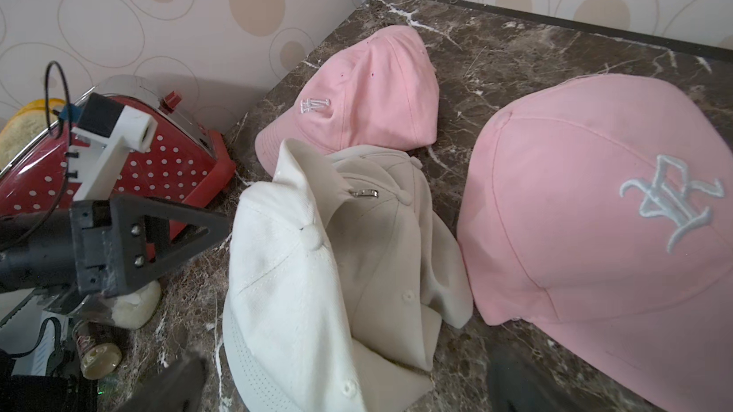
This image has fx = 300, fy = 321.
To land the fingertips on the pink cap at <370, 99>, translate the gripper 20 millimetres right, 30 millimetres up and 282 millimetres forward.
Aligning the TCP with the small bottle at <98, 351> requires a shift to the left.
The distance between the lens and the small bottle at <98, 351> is 373 millimetres.
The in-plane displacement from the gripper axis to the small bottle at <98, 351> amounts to 318 millimetres left and 242 millimetres down.
